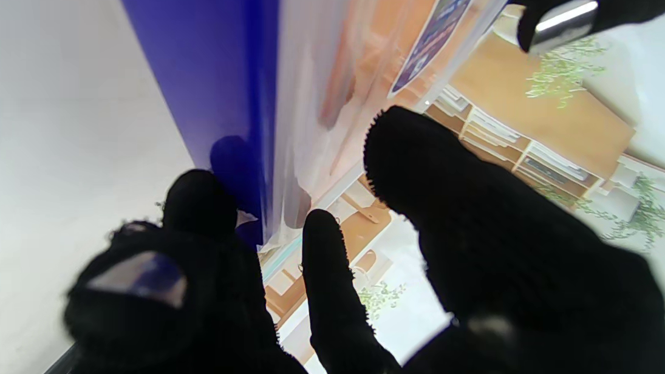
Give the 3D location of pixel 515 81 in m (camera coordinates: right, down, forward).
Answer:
(0.386, -0.224, 0.743)

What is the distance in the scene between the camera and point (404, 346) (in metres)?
0.510

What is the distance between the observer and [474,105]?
0.737 m

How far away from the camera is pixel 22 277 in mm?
134

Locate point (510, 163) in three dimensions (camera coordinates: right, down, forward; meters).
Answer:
(0.349, -0.047, 0.691)

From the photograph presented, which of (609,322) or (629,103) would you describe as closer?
(609,322)

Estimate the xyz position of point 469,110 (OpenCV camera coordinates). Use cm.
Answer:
(28.9, -16.2, 73.5)

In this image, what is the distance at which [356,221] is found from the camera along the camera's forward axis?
598 mm

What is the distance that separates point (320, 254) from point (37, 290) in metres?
0.142

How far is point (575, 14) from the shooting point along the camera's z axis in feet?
0.279

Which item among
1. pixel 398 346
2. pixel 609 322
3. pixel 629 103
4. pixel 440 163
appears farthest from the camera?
pixel 629 103

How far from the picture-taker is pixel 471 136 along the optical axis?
717 millimetres

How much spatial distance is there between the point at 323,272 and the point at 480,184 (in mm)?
86

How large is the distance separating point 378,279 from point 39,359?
1.465 feet

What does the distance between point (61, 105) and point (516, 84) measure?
82.3cm

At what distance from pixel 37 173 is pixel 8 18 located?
0.056 m

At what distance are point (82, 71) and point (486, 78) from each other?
788mm

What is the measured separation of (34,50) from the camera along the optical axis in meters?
0.083

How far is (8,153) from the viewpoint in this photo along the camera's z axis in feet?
0.311

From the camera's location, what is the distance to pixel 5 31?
0.245 ft

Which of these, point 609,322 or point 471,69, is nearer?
point 609,322

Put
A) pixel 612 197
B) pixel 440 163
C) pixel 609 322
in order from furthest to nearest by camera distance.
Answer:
pixel 612 197 > pixel 440 163 > pixel 609 322

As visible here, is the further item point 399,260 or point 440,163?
point 399,260
